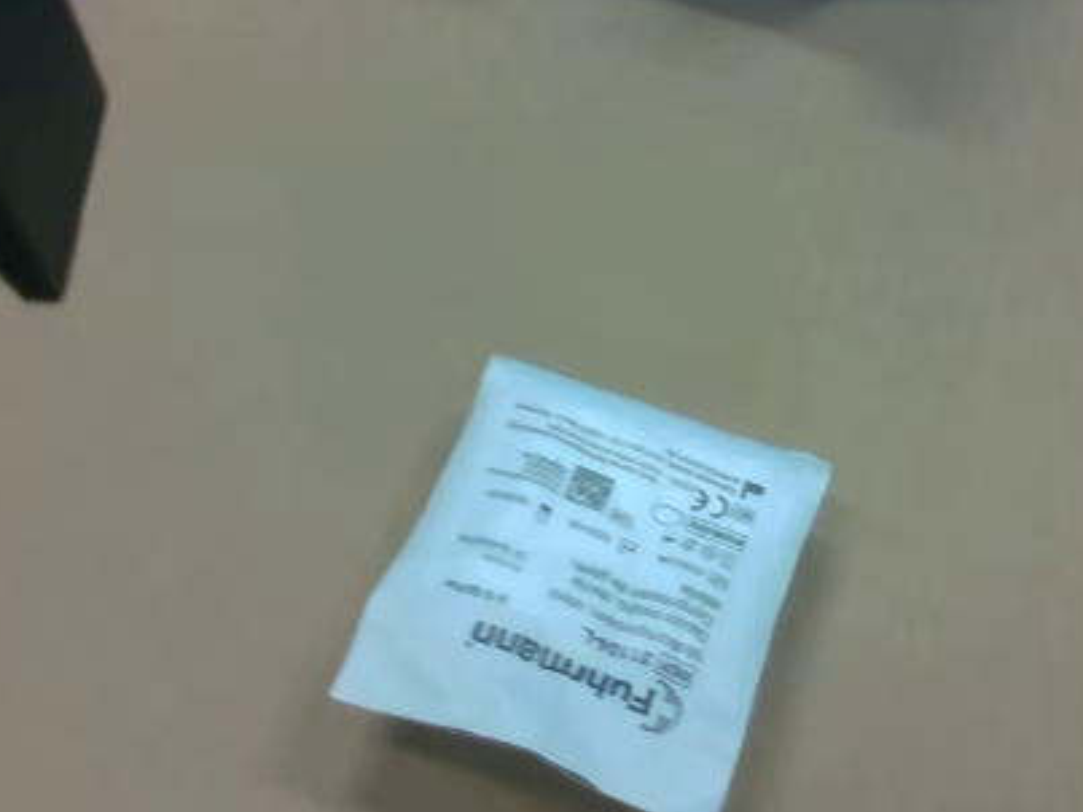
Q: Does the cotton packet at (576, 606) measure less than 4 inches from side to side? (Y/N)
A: Y
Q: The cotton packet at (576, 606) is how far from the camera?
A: 30.6 centimetres
